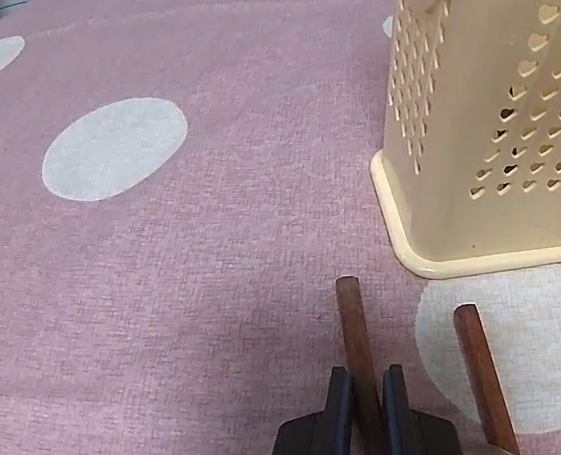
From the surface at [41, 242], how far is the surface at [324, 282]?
11.2 cm
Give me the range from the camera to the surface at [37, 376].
13.3 cm
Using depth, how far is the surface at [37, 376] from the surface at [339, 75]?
18.8 cm
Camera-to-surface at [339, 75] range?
22.5 cm
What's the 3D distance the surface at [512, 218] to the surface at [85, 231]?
15.1 cm
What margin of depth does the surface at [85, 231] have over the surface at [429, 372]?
4.4 cm
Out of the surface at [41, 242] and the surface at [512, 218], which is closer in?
The surface at [512, 218]
